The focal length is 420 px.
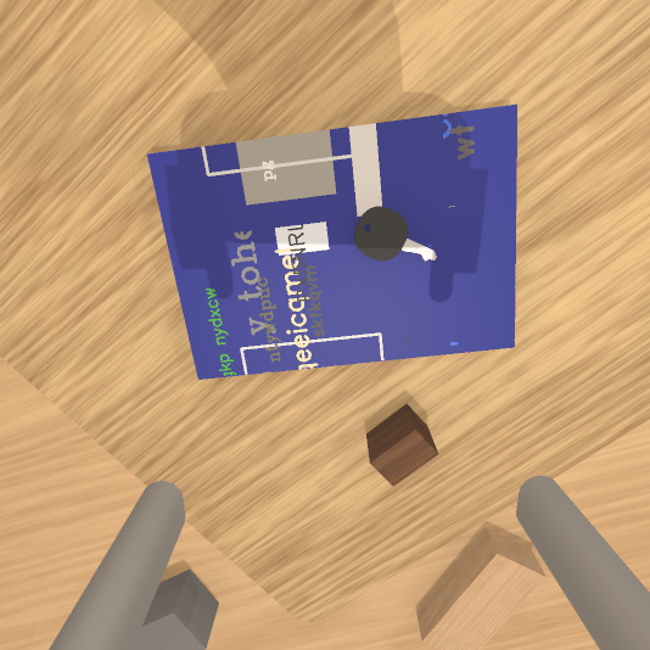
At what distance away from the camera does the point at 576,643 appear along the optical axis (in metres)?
0.33

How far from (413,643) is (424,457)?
19.2cm

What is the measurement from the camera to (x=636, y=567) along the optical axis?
30.2 cm

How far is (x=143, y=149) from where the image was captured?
22.4 cm

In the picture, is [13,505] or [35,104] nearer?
[35,104]

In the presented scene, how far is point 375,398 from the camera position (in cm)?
26.6

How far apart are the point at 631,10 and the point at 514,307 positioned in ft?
0.49

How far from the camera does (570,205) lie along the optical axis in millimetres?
228

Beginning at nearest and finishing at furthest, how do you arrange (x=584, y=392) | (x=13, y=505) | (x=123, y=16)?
(x=123, y=16), (x=584, y=392), (x=13, y=505)

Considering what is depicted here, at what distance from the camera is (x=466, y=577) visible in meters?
0.29

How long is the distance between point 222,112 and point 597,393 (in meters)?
0.27

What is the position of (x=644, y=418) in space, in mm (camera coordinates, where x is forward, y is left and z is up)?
(266, -201, -58)

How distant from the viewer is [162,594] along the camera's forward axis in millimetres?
303

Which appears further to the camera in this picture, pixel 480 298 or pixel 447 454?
pixel 447 454

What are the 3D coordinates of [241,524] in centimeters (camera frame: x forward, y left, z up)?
(29.8, 5.8, -14.0)

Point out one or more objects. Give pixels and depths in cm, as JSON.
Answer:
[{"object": "key", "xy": [386, 235], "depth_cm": 22.2}, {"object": "book", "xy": [304, 261], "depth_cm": 23.0}, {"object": "block", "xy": [401, 444], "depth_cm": 24.0}]

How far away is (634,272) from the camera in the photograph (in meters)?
0.24

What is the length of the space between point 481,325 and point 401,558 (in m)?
0.18
